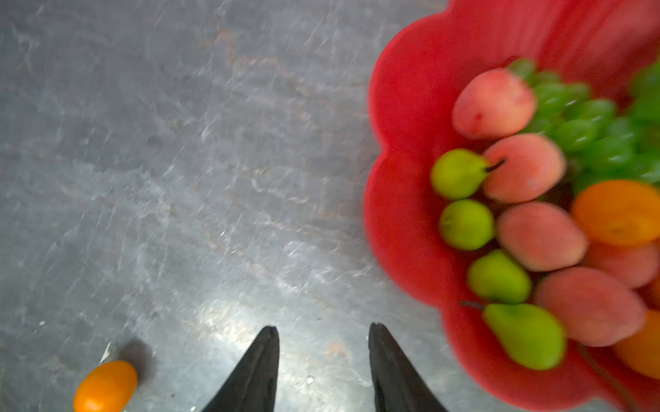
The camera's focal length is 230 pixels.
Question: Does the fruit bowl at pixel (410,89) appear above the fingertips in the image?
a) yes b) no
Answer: a

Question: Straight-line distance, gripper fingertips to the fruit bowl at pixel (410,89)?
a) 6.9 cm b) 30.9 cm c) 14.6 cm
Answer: c

